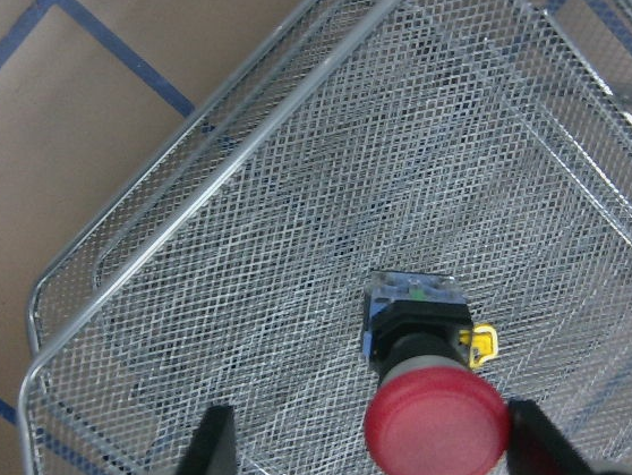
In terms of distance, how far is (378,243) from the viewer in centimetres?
28.7

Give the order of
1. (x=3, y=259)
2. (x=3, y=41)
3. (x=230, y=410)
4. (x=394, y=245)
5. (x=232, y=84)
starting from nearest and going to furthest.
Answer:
1. (x=230, y=410)
2. (x=232, y=84)
3. (x=394, y=245)
4. (x=3, y=41)
5. (x=3, y=259)

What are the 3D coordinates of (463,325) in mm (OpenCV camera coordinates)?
(55, 33, 194)

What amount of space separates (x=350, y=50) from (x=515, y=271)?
0.17m

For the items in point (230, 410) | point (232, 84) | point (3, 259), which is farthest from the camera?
point (3, 259)

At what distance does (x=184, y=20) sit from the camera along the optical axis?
32.6cm

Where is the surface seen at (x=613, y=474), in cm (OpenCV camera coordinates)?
(6.1, 4.8, 10.6)

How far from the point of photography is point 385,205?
0.936ft

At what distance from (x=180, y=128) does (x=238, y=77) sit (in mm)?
35

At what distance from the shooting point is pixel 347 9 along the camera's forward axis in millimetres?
331

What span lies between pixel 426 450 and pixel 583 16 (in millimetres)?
321

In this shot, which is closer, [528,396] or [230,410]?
[230,410]

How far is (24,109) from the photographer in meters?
0.33

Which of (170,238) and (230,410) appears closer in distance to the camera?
(230,410)

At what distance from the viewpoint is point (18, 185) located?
1.103 feet

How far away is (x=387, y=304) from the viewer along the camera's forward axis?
0.21m

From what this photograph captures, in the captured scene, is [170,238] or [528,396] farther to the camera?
[528,396]

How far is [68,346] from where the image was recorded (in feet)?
0.67

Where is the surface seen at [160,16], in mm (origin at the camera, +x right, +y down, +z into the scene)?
(-96, -136, 324)

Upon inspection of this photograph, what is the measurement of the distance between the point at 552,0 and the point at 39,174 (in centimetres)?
34.9

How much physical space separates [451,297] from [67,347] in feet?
0.50

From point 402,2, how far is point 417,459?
5.92 inches

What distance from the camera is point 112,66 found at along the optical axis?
0.33 meters
